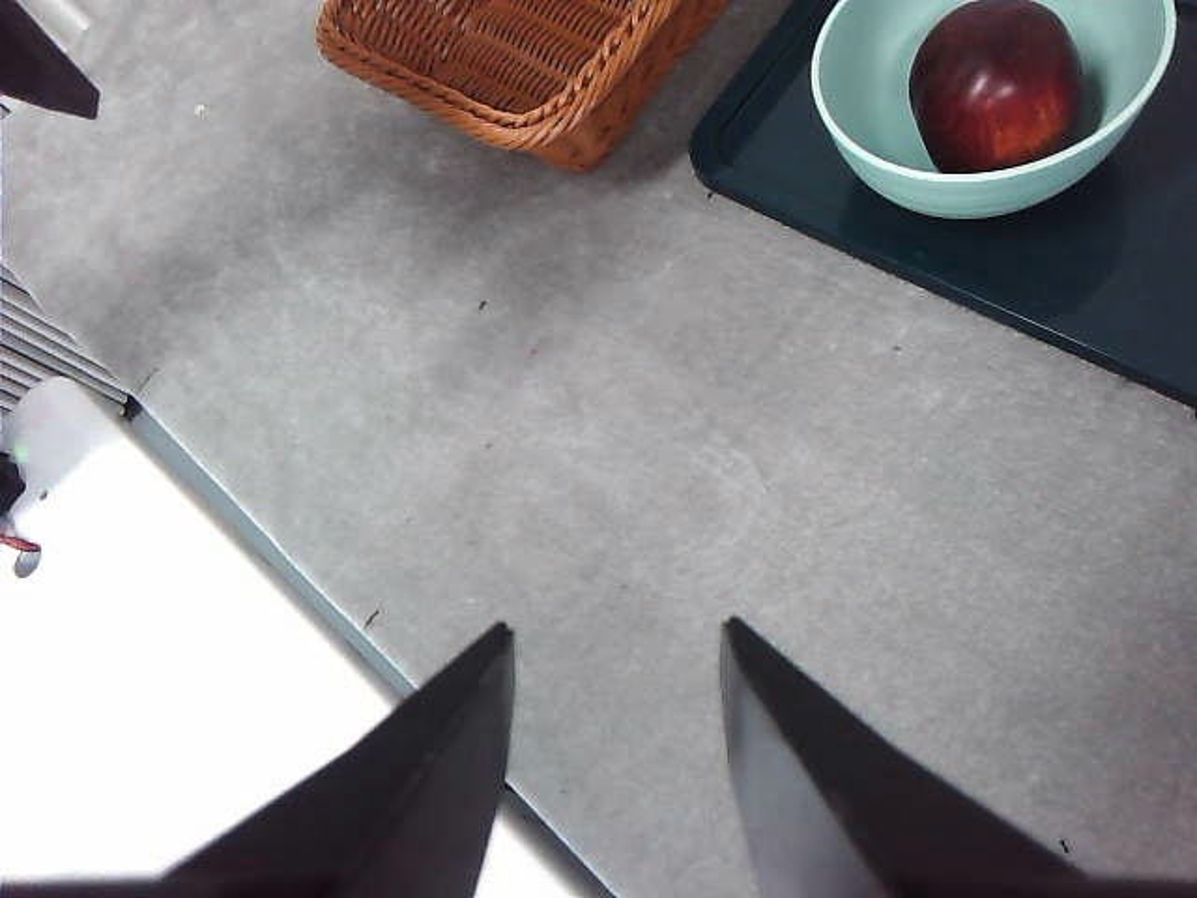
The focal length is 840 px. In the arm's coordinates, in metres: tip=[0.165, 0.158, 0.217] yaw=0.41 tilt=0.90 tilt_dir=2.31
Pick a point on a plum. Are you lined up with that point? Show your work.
Plum: pixel (994, 81)
Spot straight below the gripper: (832, 776)
Error right in the image: about 0.090 m
Error up in the image: about 0.222 m
Image right, in the arm's axes = (cos(yaw), sin(yaw)) = (cos(0.41), sin(0.41)) = (0.917, 0.399)
Image up, in the arm's axes = (-sin(yaw), cos(yaw)) = (-0.399, 0.917)
Move = error right * image right + error up * image up = 0.090 * (0.917, 0.399) + 0.222 * (-0.399, 0.917) = (-0.006, 0.239) m
Goal = tip + move = (0.165, 0.158) + (-0.006, 0.239) = (0.159, 0.397) m
Length of the move = sqrt((-0.006)^2 + 0.239^2) = 0.239 m
Lined up (within 0.02 m)? 0.239 >= 0.02, so no
